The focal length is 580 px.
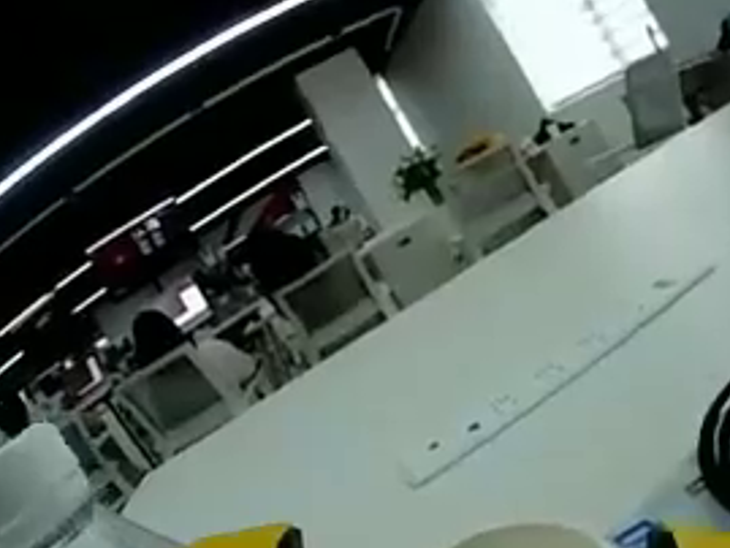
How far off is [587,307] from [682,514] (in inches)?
12.96

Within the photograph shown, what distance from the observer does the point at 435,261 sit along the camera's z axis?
9.300 feet

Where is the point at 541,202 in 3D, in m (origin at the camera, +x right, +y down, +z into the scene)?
(0.885, -0.365, 2.798)

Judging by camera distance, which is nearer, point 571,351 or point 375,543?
point 375,543

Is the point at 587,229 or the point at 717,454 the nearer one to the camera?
the point at 717,454

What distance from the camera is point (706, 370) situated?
0.975 ft

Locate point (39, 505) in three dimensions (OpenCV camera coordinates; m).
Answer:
(-0.075, 0.050, 0.106)

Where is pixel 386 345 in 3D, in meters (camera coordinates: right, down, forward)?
(0.030, 0.104, 0.831)

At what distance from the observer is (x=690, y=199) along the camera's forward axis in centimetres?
61.6

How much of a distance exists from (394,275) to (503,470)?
2438mm

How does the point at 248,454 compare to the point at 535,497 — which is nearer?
the point at 535,497

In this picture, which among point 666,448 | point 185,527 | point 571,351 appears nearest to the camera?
point 666,448

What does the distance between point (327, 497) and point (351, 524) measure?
0.073 m

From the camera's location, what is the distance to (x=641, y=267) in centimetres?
51.5

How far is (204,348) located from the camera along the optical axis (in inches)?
88.37

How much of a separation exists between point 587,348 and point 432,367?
222mm

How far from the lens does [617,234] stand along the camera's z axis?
0.673 m

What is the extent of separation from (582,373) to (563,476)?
0.119 m

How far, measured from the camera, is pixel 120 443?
7.831 feet

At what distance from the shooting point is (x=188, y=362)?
91.29 inches

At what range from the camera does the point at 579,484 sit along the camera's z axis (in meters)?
0.283

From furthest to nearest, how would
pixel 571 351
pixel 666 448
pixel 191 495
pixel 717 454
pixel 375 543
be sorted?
pixel 191 495 → pixel 571 351 → pixel 375 543 → pixel 666 448 → pixel 717 454

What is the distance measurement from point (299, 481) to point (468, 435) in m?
0.198
